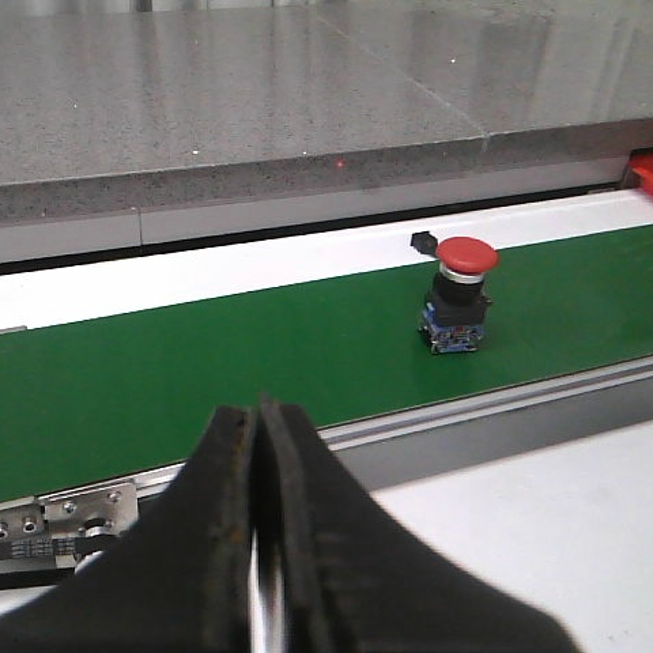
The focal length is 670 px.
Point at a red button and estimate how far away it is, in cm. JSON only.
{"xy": [464, 255], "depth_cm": 43.1}
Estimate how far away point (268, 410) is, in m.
0.114
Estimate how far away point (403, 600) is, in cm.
6.3
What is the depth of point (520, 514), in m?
0.437
